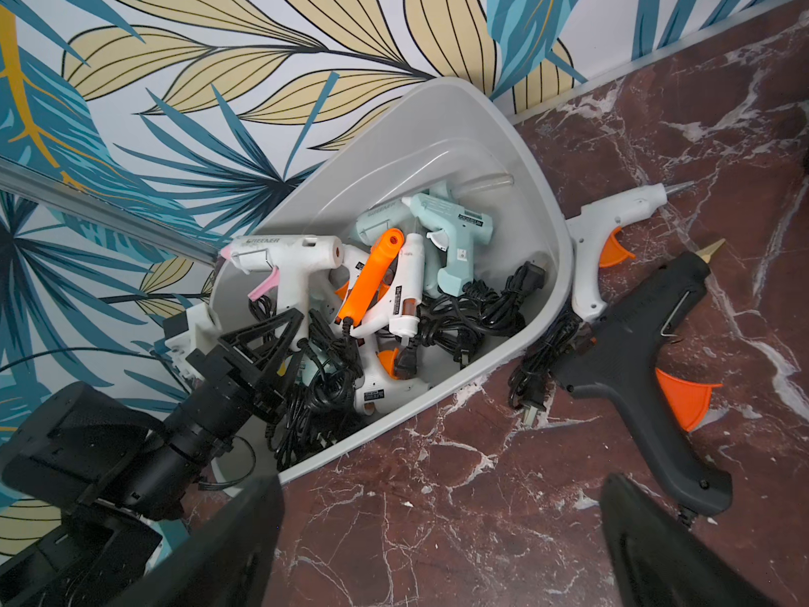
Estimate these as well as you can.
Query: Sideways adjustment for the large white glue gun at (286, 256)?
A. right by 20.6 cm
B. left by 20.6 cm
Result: B. left by 20.6 cm
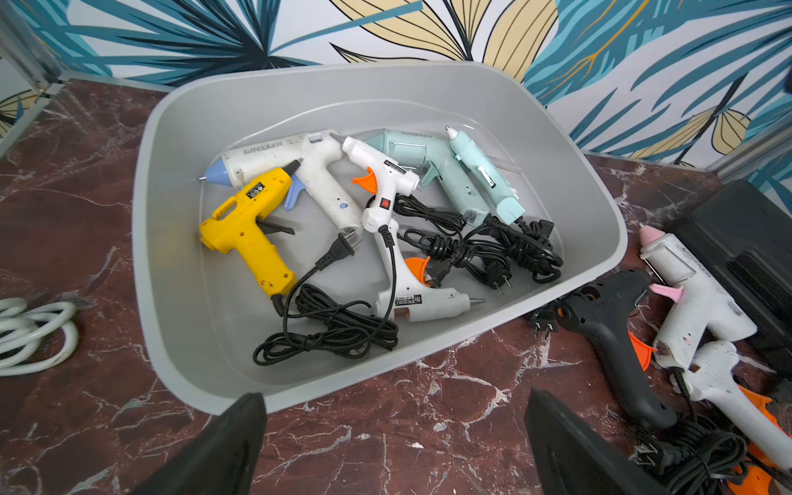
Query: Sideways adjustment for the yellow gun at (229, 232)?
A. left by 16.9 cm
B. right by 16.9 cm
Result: A. left by 16.9 cm
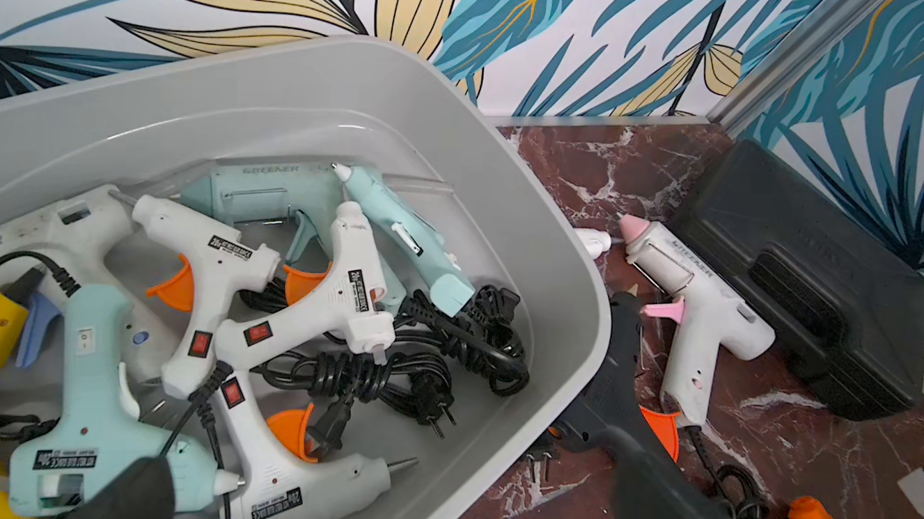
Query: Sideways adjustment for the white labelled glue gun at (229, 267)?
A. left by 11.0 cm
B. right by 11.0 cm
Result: A. left by 11.0 cm
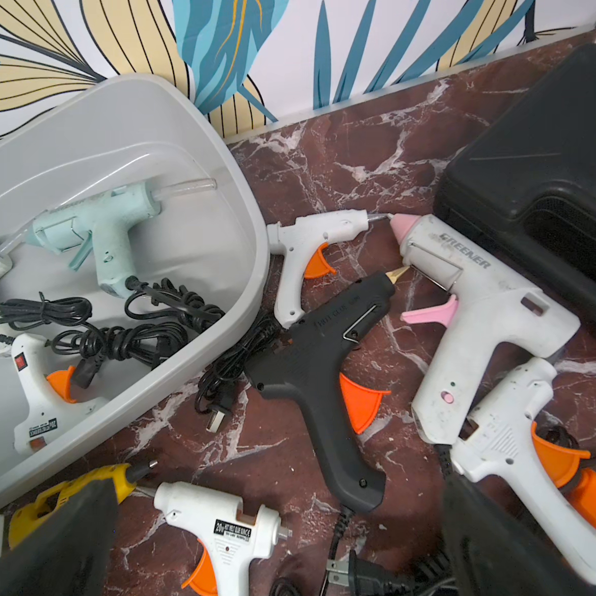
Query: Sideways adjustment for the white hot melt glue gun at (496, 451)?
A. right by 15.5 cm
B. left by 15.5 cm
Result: A. right by 15.5 cm
